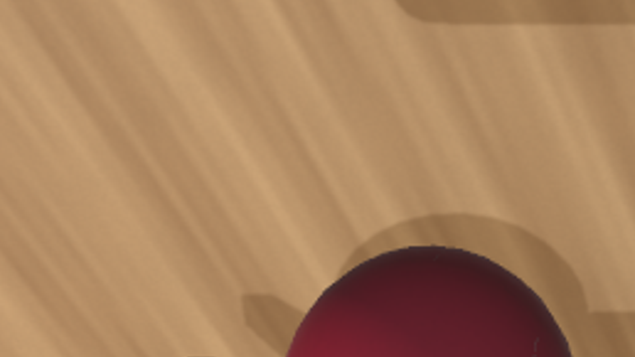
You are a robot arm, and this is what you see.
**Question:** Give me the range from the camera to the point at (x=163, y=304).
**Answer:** around 13.9 cm

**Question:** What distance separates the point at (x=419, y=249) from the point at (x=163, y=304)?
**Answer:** around 4.7 cm

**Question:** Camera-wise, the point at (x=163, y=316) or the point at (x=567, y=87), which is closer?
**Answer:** the point at (x=567, y=87)

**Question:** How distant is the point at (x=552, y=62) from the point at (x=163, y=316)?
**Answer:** around 7.5 cm

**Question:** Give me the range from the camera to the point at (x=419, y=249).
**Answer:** around 11.3 cm

